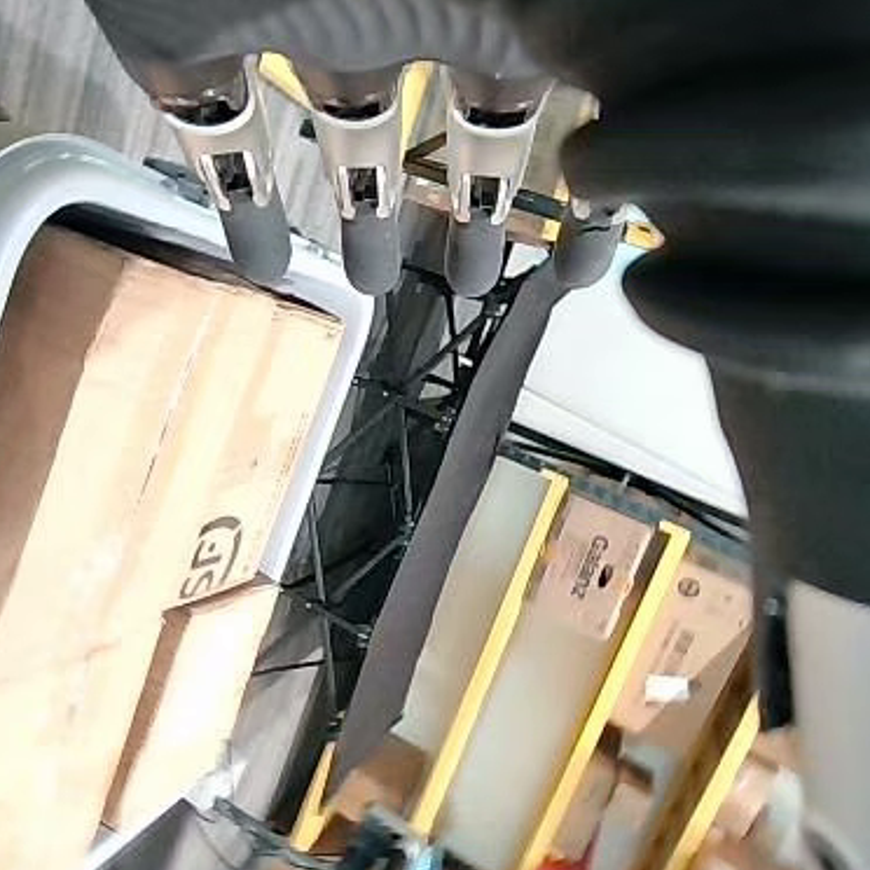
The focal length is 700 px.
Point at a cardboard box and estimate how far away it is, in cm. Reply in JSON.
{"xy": [101, 326], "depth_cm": 34.2}
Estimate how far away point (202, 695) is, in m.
0.602
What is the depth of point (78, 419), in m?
0.351
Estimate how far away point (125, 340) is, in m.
0.359
